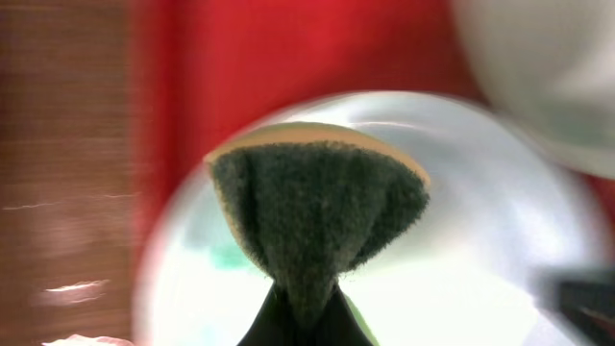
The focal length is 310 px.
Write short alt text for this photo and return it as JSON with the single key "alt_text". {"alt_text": "Close-up of a dark green and tan sponge-like piece over a pale round plate on a red surface"}
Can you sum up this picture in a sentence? A dark green, sponge-like piece with a tan edge is held above a pale round plate, with a red surface and a brown one blurred behind it.
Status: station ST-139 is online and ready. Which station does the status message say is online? Station ST-139
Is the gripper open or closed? It looks closed on the dark green piece.
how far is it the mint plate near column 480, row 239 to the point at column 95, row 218 17.7 centimetres or so.
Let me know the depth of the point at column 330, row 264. About 8.1 centimetres.
